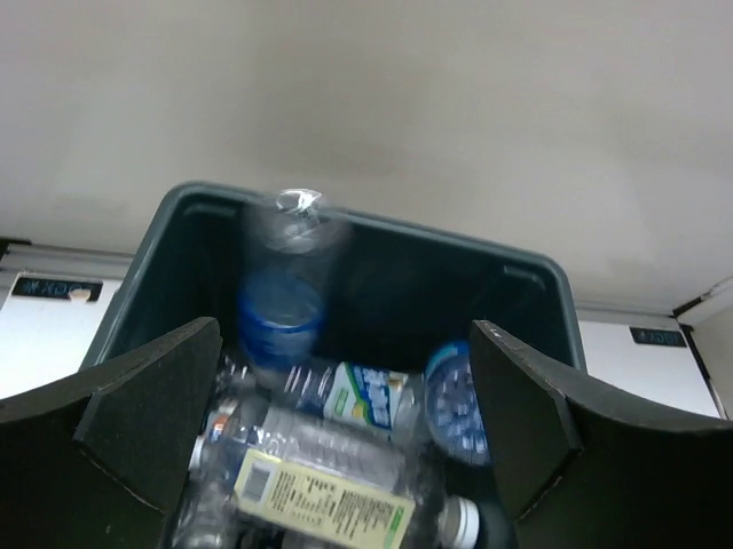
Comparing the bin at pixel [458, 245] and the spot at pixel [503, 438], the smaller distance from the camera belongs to the spot at pixel [503, 438].
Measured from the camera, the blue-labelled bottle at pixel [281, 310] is 38 cm away.
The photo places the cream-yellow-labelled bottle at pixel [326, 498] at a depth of 34 cm.
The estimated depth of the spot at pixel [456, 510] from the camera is 37 cm.
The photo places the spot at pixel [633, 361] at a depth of 76 cm.
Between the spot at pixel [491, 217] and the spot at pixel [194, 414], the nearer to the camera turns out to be the spot at pixel [194, 414].
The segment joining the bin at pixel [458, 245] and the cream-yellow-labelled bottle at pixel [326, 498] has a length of 22 cm.
